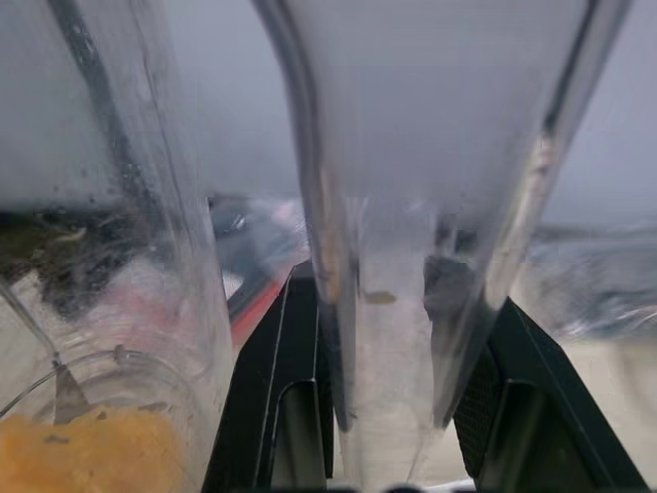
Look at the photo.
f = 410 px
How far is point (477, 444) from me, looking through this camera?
7.0 centimetres
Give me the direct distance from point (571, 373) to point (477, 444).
2.0 centimetres
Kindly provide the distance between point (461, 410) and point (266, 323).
3.8 centimetres
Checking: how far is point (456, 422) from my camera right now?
7.9 centimetres
